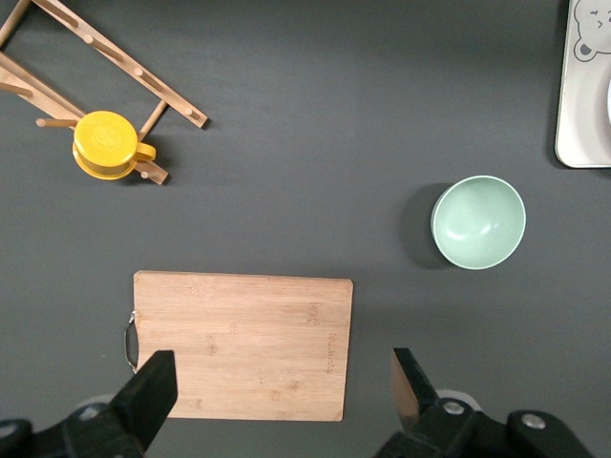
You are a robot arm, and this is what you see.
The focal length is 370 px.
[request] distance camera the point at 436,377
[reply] 61.2 cm.
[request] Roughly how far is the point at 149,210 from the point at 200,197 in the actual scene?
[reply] 7.8 cm.
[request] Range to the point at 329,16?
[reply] 52.0 cm.
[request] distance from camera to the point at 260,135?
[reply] 54.1 cm.
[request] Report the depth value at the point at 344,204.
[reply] 56.2 cm.
